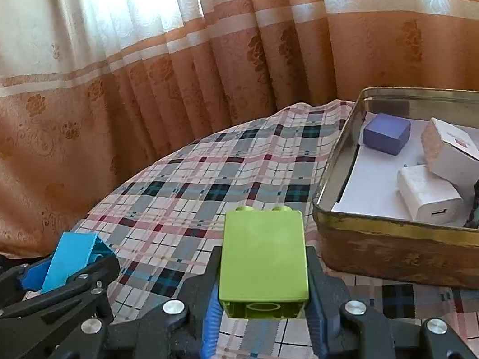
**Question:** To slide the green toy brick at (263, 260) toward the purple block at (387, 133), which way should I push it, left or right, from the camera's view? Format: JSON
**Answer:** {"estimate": "right"}

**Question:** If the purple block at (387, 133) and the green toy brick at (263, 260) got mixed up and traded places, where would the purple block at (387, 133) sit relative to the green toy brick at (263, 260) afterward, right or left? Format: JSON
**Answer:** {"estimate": "left"}

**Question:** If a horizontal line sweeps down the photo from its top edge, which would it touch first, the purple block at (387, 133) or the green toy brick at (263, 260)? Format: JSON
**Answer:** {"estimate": "the purple block"}

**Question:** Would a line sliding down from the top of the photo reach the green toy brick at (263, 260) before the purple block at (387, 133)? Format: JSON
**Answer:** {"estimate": "no"}

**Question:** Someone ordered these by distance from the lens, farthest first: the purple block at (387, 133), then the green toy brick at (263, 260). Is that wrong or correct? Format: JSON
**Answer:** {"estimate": "correct"}

